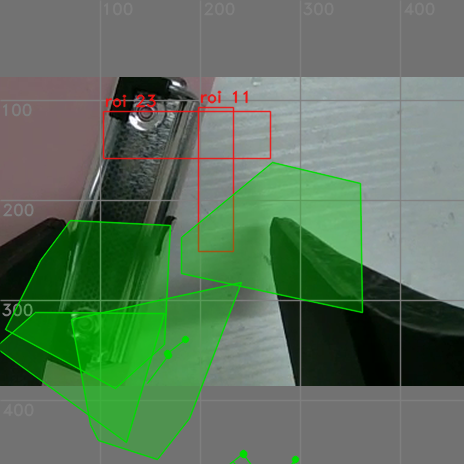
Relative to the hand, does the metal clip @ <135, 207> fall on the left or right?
Left.
